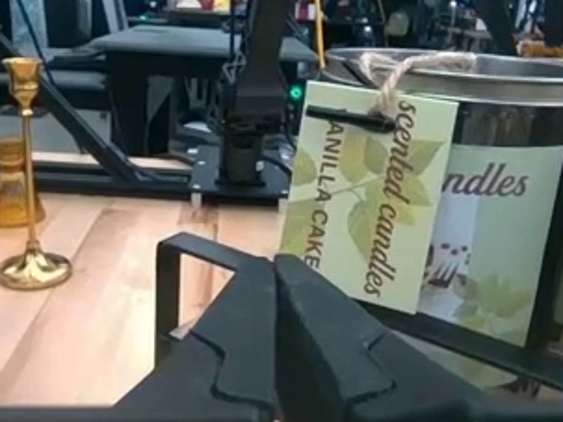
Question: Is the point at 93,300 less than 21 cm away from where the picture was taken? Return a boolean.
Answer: false

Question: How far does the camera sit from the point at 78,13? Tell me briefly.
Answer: That's 495.2 cm.

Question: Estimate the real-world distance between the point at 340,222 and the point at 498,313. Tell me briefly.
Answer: About 4.8 cm.

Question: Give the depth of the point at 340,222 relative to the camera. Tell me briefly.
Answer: The camera is 15.0 cm from the point at 340,222.

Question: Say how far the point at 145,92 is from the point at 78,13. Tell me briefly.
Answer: About 429.1 cm, straight-line.

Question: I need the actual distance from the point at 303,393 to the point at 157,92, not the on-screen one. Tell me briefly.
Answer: Best guess: 123.0 cm.

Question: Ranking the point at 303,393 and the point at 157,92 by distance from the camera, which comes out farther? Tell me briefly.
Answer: The point at 157,92 is further away.

